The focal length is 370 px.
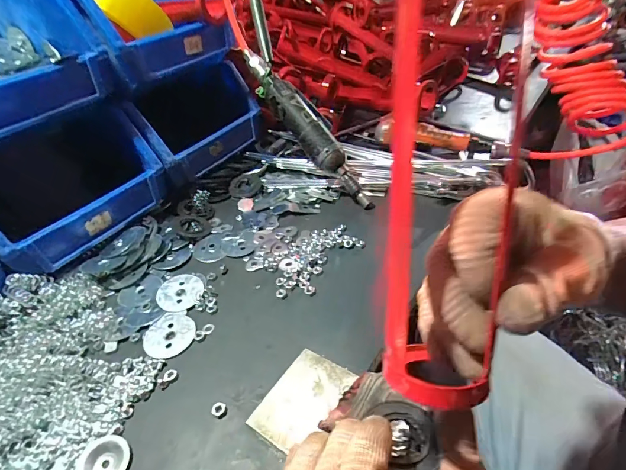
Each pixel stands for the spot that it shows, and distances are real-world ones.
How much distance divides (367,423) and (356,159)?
41.4cm

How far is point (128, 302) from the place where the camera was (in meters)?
0.39

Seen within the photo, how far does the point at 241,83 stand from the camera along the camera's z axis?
1.926ft

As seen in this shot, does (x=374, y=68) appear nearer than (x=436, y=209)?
No

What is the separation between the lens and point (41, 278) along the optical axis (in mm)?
389

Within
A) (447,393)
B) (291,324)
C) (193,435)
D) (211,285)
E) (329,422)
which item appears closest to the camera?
(447,393)

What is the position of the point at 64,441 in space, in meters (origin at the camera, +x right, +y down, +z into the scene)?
(-0.185, 0.154, 0.273)

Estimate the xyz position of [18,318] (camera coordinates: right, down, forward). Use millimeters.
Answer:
(-284, 80, 353)

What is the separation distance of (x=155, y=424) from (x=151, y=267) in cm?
19.3

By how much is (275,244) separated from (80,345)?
8.56 inches

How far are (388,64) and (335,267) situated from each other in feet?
1.94

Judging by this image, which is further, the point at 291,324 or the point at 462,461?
the point at 291,324

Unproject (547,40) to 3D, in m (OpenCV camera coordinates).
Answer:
(0.296, -0.246, 0.462)

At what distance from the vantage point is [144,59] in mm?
442

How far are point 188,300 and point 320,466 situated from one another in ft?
0.79

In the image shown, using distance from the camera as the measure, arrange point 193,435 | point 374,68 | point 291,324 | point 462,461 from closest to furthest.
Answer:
1. point 462,461
2. point 193,435
3. point 291,324
4. point 374,68

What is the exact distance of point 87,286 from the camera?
40.3 centimetres

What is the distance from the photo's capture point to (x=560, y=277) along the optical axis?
0.545 feet

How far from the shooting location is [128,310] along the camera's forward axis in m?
0.38

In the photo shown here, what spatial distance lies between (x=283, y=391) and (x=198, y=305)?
0.14 m

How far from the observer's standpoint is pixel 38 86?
38.8 centimetres

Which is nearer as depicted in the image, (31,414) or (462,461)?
(462,461)

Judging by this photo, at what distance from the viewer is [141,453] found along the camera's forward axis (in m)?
0.26
